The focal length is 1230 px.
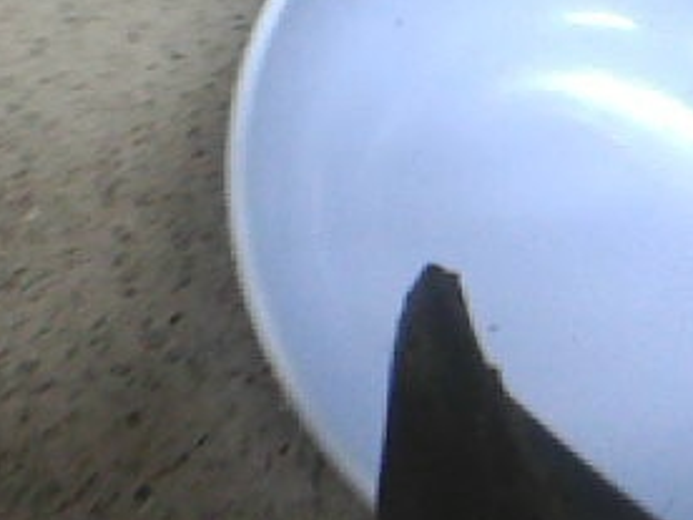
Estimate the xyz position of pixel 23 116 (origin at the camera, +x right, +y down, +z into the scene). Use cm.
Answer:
(-6.5, -2.9, 24.3)

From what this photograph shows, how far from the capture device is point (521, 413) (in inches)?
4.05

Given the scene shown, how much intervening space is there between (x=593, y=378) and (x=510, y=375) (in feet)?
0.054

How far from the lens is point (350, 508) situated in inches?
9.34

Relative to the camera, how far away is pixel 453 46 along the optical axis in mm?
246

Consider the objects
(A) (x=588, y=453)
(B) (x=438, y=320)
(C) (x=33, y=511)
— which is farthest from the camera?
(A) (x=588, y=453)

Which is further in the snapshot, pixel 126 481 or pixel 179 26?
pixel 179 26

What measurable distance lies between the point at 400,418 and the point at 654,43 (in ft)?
0.506

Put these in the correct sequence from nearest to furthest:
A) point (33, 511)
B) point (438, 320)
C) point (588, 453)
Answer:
point (438, 320) → point (33, 511) → point (588, 453)

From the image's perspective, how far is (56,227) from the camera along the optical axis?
0.239 metres

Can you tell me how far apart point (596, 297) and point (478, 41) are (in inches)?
2.21

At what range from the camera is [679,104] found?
0.254 meters

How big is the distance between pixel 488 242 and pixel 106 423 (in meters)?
0.084

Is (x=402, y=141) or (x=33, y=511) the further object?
(x=402, y=141)

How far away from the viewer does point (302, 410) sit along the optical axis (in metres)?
0.183

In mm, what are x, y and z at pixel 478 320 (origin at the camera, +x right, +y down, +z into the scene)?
(26, 12, 251)

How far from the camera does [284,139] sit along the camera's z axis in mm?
214

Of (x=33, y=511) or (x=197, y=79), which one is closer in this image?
(x=33, y=511)

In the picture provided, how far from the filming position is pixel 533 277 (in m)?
0.254

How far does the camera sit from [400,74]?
24.2 cm

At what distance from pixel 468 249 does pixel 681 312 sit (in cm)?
4.3

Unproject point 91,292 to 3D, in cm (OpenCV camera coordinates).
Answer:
(-5.0, 0.7, 23.8)

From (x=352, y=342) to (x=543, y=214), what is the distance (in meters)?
0.051
